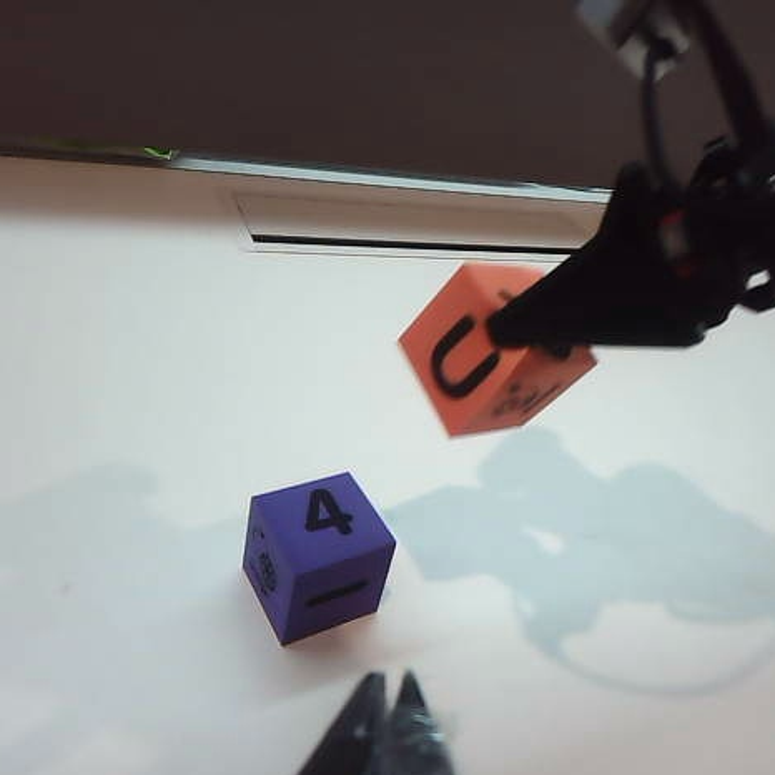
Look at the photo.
<question>Any idea how wide the purple block near x=320, y=547 is?</question>
<answer>Roughly 7.4 cm.</answer>
<question>please estimate depth for the purple block near x=320, y=547</question>
<answer>33.7 cm from the camera.</answer>
